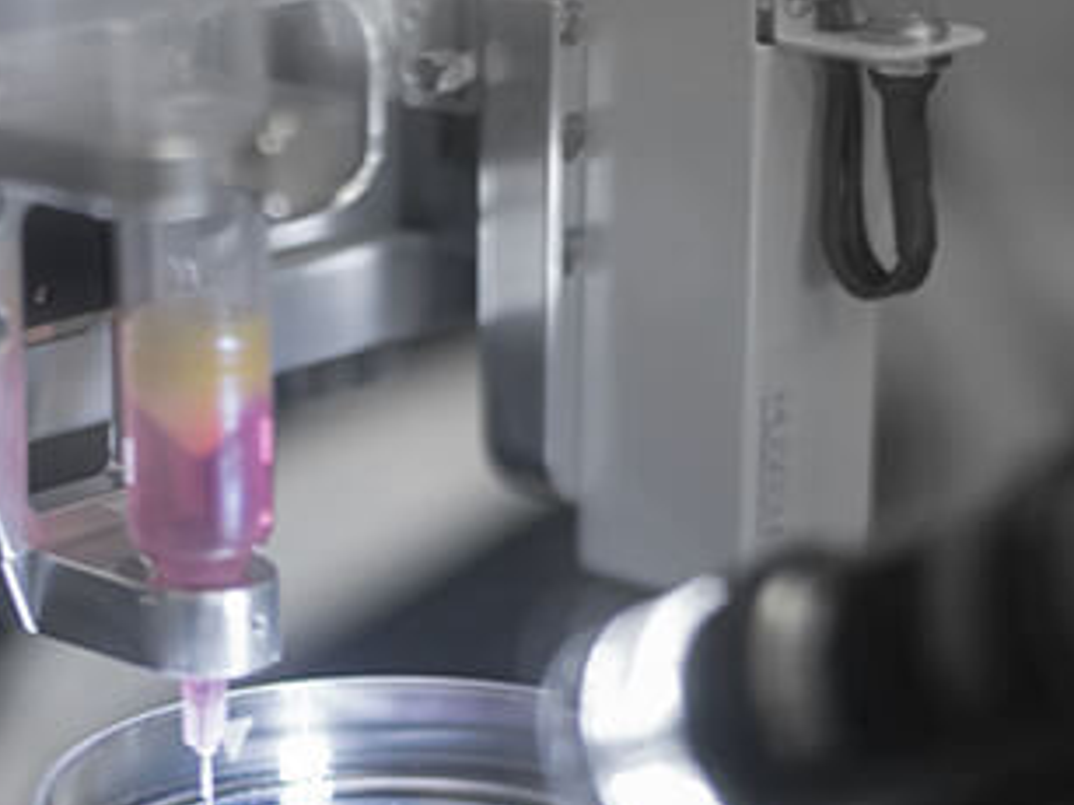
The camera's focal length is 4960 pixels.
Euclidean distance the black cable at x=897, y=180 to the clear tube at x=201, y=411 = 12.8cm
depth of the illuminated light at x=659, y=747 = 58.0cm
